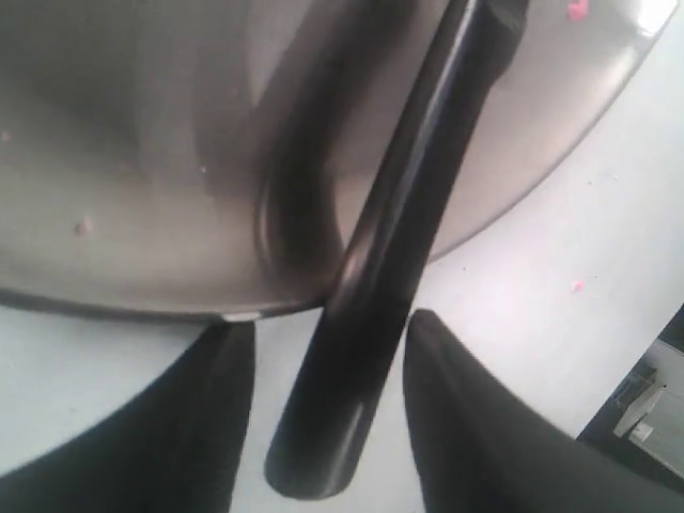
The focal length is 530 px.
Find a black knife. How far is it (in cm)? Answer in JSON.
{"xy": [407, 214], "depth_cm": 11.1}
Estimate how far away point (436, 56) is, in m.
0.114
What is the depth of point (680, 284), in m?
0.381
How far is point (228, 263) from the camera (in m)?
0.112
